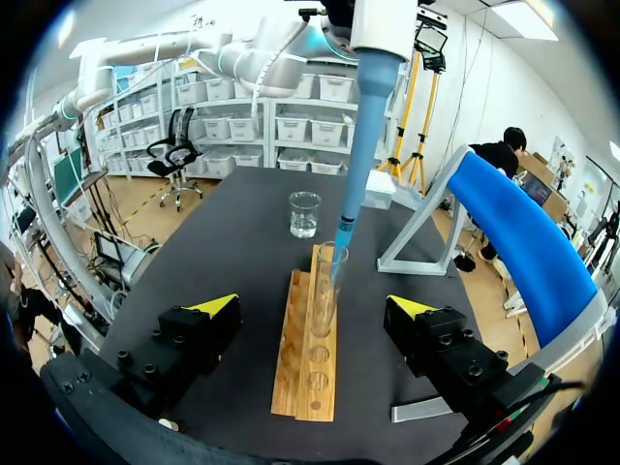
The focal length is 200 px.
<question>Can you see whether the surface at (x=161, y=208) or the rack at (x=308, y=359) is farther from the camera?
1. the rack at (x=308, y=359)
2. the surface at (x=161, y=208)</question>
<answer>2</answer>
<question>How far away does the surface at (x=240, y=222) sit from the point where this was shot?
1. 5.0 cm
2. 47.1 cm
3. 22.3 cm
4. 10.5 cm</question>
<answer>2</answer>
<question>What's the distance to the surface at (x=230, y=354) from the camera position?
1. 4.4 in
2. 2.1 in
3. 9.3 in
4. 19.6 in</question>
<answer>3</answer>
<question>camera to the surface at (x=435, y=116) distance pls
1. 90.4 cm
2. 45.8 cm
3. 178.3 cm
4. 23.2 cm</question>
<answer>3</answer>
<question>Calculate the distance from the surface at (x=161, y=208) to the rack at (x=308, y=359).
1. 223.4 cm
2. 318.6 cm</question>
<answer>1</answer>
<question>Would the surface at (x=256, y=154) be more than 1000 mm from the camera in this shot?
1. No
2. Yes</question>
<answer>2</answer>
